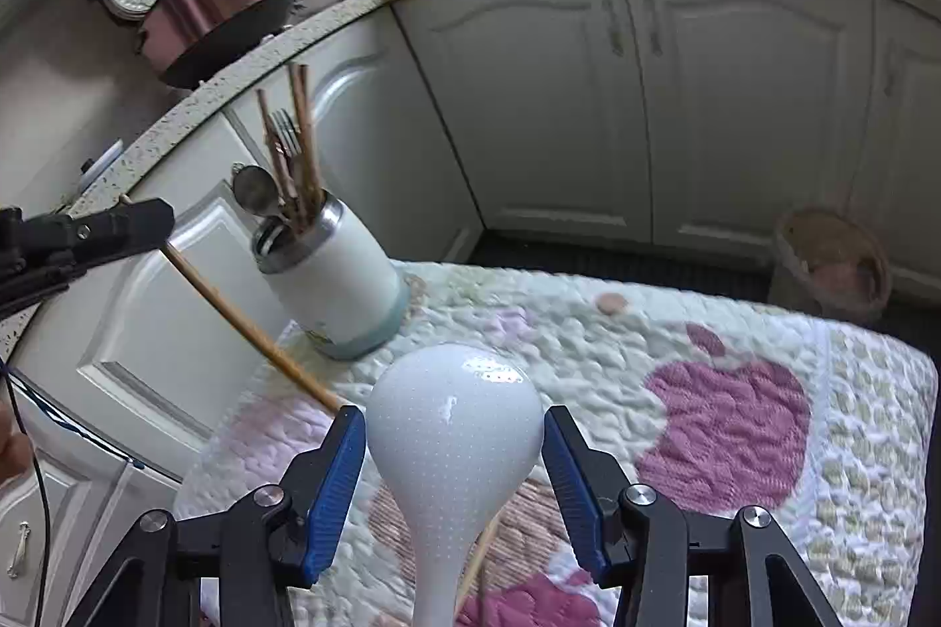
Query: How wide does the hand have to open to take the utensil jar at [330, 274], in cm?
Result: 9.4
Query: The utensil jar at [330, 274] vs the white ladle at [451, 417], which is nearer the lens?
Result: white ladle
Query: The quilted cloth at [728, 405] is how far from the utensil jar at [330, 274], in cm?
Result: 29.8
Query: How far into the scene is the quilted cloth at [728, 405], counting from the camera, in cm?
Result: 21.6
